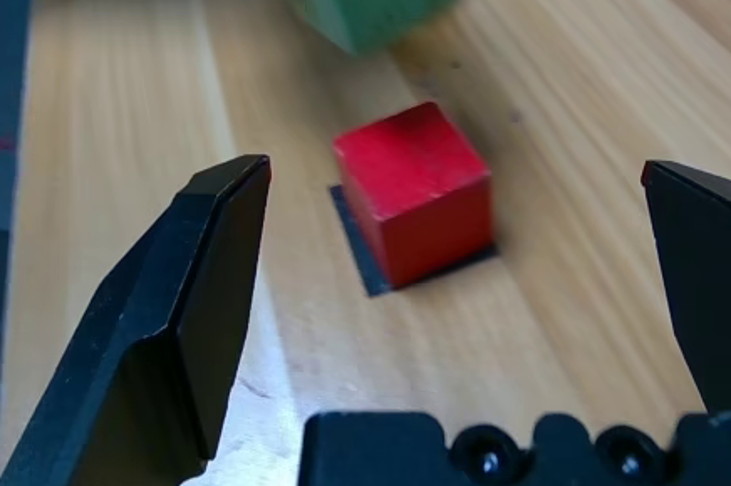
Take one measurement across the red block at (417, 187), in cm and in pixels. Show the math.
Physical span ≈ 5.6 cm
Opposite edges: (389, 116), (450, 267)
Span in the image = √((450 - 389)² + (267 - 116)²) = 163 px
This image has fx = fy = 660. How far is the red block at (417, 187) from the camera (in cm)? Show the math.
Depth = focal length × physical span / span in the image = 660 × 5.6 / 163 = 22.7 cm
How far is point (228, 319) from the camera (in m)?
0.10
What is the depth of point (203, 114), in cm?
29.9
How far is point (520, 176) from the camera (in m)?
0.26
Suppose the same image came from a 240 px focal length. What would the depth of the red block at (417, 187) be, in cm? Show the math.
Depth = focal length × physical span / span in the image = 240 × 5.6 / 163 = 8.2 cm
